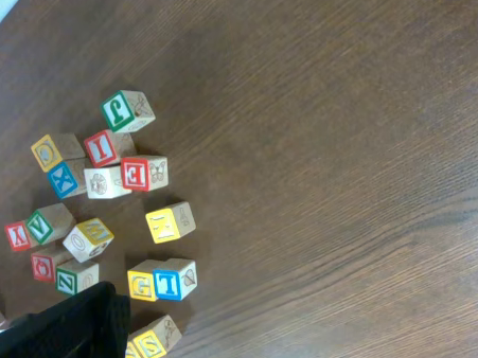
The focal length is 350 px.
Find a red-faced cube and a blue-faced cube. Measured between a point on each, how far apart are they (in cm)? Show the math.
Red-faced cube: pixel (142, 167), depth ≈ 32.1 cm
Blue-faced cube: pixel (176, 279), depth ≈ 33.3 cm
Difference in the image plane ≈ 11.1 cm
Depth difference = 33.3 - 32.1 = 1.2 cm
Total distance = √(difference in the image plane² + depth difference²) = √(11.1² + 1.2²) = 11.2 cm
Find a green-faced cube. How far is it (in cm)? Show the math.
Location: (126, 109)
Edge pixels: (106, 121), (146, 101)
Span in the image = √((146 - 106)² + (121 - 101)²) = 45 px
Physical span ≈ 4.1 cm
Distance from the camera = focal length · physical span / span in the image = 350 · 4.1 / 45 = 31.9 cm
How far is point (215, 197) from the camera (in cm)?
34.1
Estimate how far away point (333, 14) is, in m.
0.284
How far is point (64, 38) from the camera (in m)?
0.357
